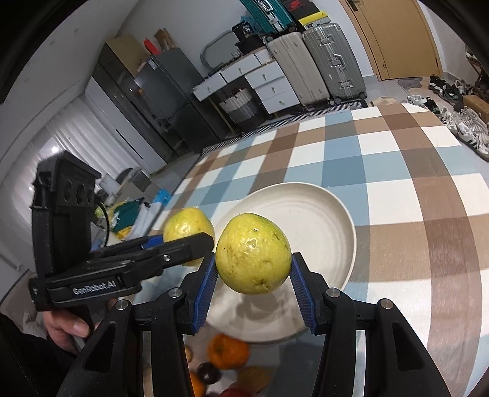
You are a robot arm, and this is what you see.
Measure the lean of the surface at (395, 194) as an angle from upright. 90 degrees.
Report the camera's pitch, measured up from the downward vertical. 57 degrees.
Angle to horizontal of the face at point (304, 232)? 3 degrees.
